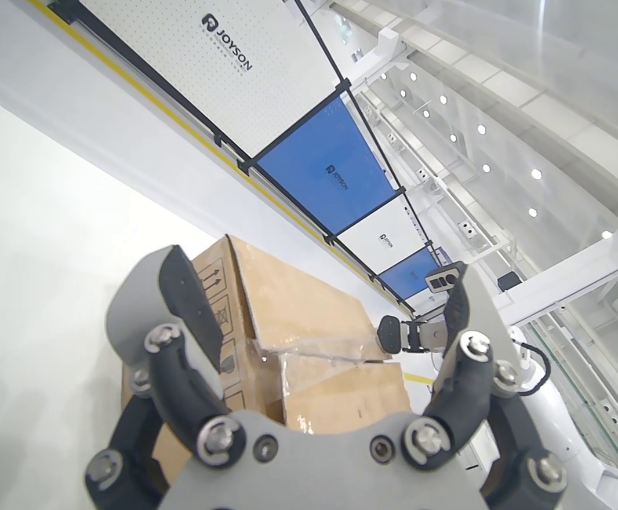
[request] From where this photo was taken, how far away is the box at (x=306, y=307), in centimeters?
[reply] 30.4 cm
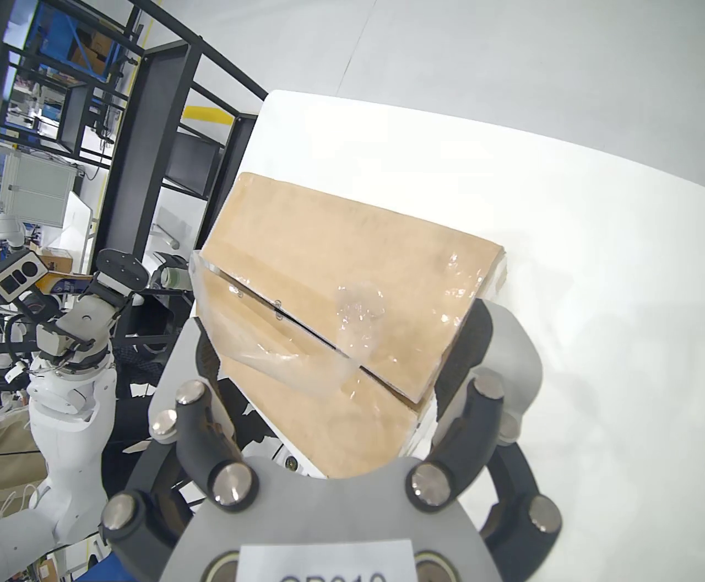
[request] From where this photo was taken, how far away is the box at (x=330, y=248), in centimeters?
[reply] 24.1 cm
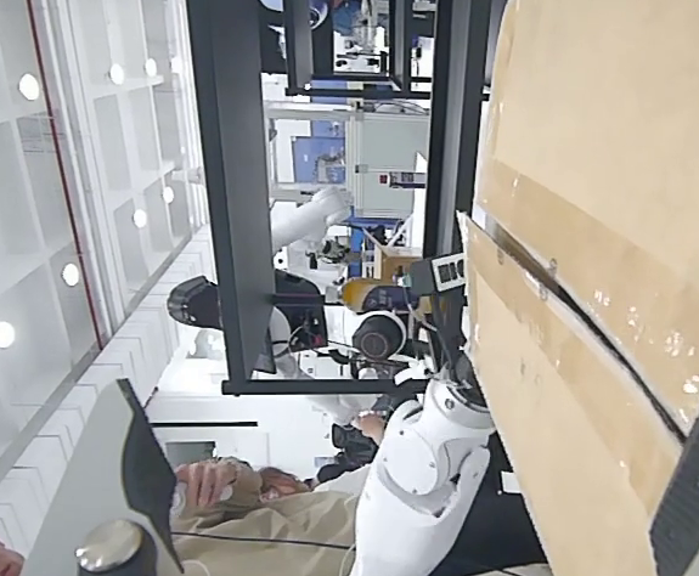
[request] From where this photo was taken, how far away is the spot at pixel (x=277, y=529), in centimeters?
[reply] 92.6 cm
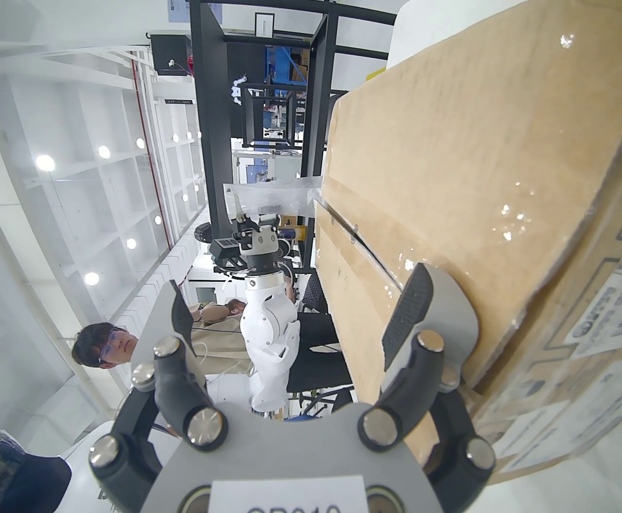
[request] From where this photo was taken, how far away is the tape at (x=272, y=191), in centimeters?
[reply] 37.1 cm
